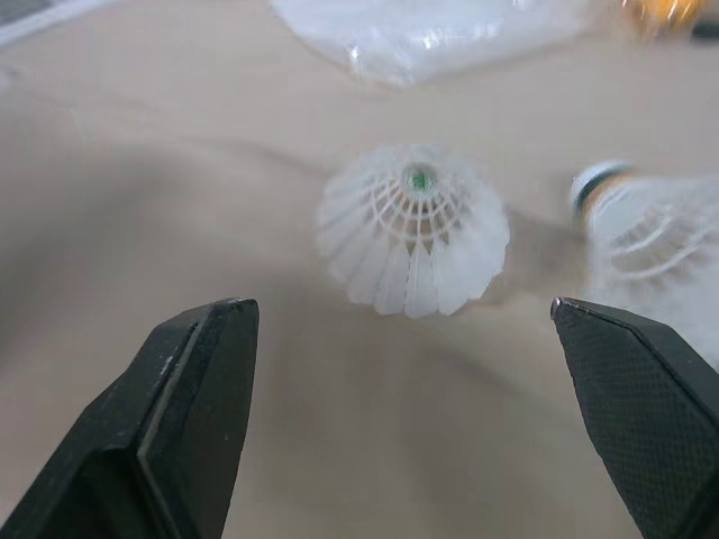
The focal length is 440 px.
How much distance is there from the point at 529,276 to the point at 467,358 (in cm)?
4.9

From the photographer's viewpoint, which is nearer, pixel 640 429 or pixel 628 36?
pixel 640 429

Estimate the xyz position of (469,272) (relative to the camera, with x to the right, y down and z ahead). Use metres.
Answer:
(0.040, 0.000, 0.164)

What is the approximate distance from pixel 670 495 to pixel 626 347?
2.3 centimetres

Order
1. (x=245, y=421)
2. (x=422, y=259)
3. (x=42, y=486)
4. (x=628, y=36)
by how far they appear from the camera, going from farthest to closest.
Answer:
(x=628, y=36)
(x=422, y=259)
(x=245, y=421)
(x=42, y=486)

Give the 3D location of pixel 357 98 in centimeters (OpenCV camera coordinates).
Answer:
(-0.2, -10.5, 26.5)

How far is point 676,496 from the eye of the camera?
0.204ft

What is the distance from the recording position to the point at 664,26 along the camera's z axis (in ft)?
0.96

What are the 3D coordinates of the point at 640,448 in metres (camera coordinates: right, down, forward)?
(0.046, 0.029, 0.070)

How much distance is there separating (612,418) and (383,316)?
0.09m

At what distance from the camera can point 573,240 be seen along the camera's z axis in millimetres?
174

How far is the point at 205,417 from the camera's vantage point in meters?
0.07

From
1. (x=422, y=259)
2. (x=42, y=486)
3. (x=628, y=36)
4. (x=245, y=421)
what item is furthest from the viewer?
(x=628, y=36)

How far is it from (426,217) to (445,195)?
1.2cm

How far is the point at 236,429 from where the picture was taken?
0.266 feet

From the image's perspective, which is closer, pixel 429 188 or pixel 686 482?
pixel 686 482

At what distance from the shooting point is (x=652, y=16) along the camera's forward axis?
29.8 centimetres

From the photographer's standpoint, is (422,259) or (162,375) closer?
(162,375)

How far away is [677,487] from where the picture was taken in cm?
6.2

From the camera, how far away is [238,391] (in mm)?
83

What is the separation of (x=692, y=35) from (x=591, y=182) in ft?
0.64

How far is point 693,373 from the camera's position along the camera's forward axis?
0.06m
